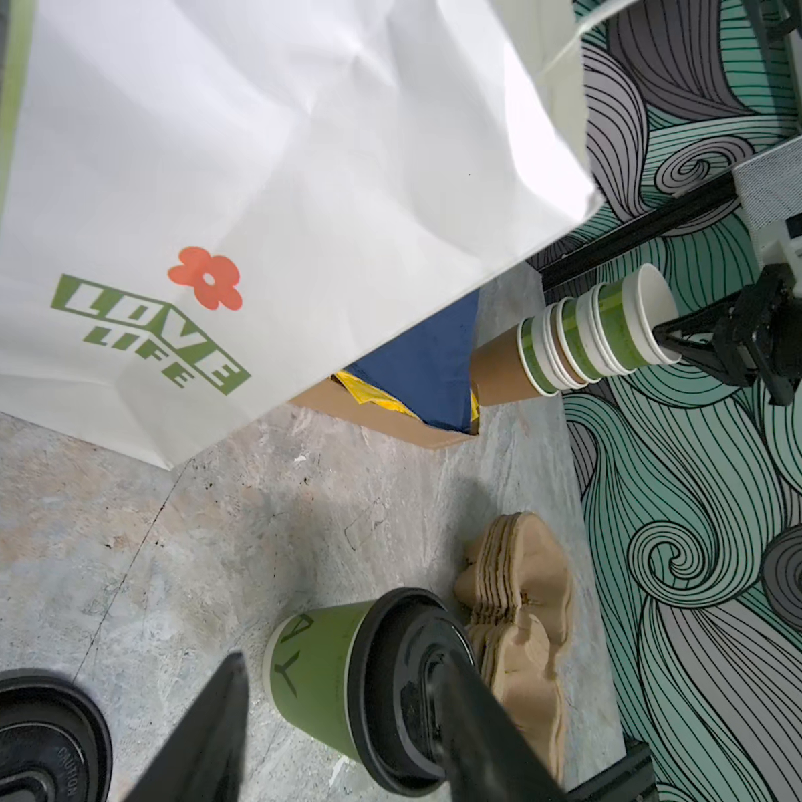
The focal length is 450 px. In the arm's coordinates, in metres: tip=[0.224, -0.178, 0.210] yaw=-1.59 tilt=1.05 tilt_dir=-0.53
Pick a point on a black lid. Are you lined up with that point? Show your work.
Black lid: at (17, 742)
Where the gripper would land if it went straight down: (87, 639)
Error right in the picture ≈ -0.024 m
Error up in the picture ≈ -0.036 m
Picture right, in the arm's axes = (cos(yaw), sin(yaw)) = (cos(-1.59), sin(-1.59)) = (-0.019, -1.000)
Picture up, in the arm's axes = (-sin(yaw), cos(yaw)) = (1.000, -0.019)
Move = error right · picture right + error up · picture up = -0.024 · (-0.019, -1.000) + (-0.036) · (1.000, -0.019) = (-0.036, 0.025) m
New position = tip + move = (0.224, -0.178) + (-0.036, 0.025) = (0.188, -0.153) m
Length of the move = √((-0.036)² + 0.025²) = 0.044 m
Lined up (within 0.02 m)? 0.044 ≥ 0.02, so no
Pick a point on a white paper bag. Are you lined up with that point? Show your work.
White paper bag: at (271, 174)
Where the gripper would land if it went straight down: (87, 639)
Error right in the picture ≈ -0.028 m, after correcting for the viewing angle (in raw pixels, the point is right of the landing spot)
Error up in the picture ≈ 0.107 m
Picture right, in the arm's axes = (cos(yaw), sin(yaw)) = (cos(-1.59), sin(-1.59)) = (-0.019, -1.000)
Picture up, in the arm's axes = (-sin(yaw), cos(yaw)) = (1.000, -0.019)
Move = error right · picture right + error up · picture up = -0.028 · (-0.019, -1.000) + 0.107 · (1.000, -0.019) = (0.108, 0.026) m
New position = tip + move = (0.224, -0.178) + (0.108, 0.026) = (0.332, -0.152) m
Length of the move = √(0.108² + 0.026²) = 0.111 m
Lined up (within 0.02 m)? 0.111 ≥ 0.02, so no
